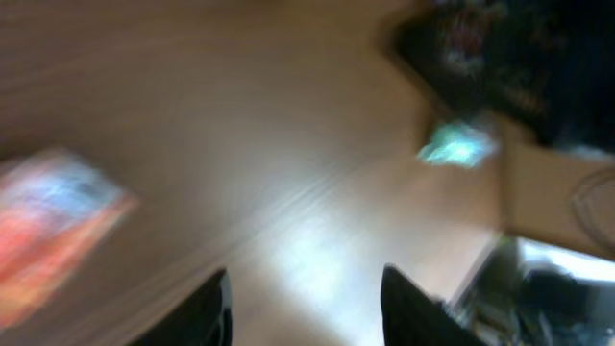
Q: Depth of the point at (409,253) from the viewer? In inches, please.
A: 18.3 inches.
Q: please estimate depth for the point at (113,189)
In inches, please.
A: 7.8 inches.
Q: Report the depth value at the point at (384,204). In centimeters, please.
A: 40.2 centimeters.
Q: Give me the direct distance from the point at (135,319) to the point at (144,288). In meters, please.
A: 0.022 meters.
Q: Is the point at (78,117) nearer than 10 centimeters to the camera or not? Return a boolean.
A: False
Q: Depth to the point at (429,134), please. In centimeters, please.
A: 45.3 centimeters.
